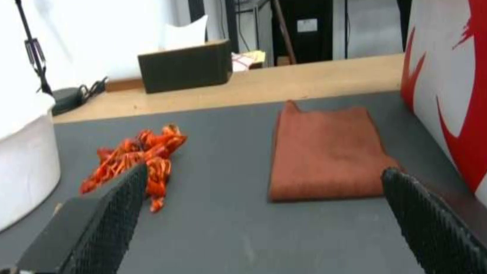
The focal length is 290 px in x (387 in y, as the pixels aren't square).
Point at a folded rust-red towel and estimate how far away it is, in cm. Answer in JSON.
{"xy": [325, 152], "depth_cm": 36.4}
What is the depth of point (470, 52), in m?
0.28
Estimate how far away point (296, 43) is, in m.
2.72
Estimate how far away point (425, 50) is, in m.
0.37
